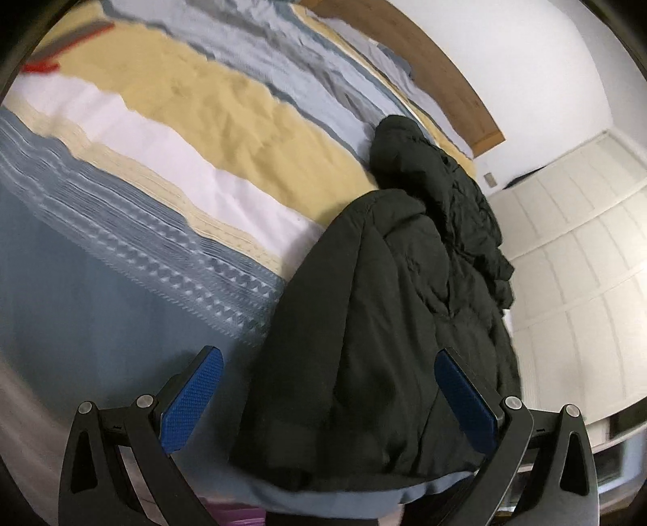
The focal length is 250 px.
How far is the surface at <294, 298> from where the picture was taken, in inches? Around 6.0in
How far is the surface at <520, 238> from where the picture was taken, in inches? Around 59.8in
How far is the surface at <325, 84> from where the picture was taken, in inches? Around 15.3in
How far is the surface at <274, 377> from where the picture was taken, in inches? Around 4.8in
